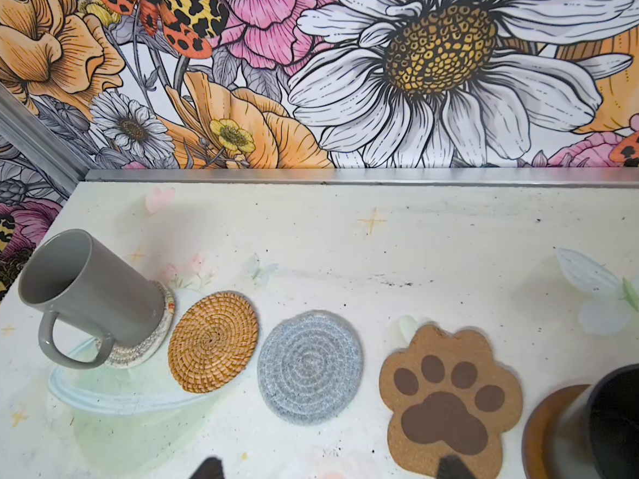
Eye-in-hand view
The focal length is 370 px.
What's the depth to the spot at pixel <141, 362>?
A) 9.2cm B) 19.5cm C) 41.4cm
C) 41.4cm
Distance of the spot at pixel <130, 48> from the lens?
A) 45.6cm B) 88.4cm
A) 45.6cm
distance from camera to the spot at pixel <342, 281>?
A) 87.8cm B) 40.1cm C) 18.3cm
B) 40.1cm
Guess how far the brown disc at <546, 459> is from the lens.
A) 11.8cm B) 2.6cm C) 25.0cm D) 5.6cm
C) 25.0cm
dist the brown disc at <546, 459> to the spot at pixel <599, 426>?
A) 8.1cm B) 2.8cm C) 14.0cm D) 4.8cm
D) 4.8cm
what is distance of the spot at pixel <198, 112> to the camera
A) 51.2cm B) 31.8cm
A) 51.2cm
depth from camera for the spot at pixel <30, 188>
A) 64.0cm B) 31.5cm
A) 64.0cm
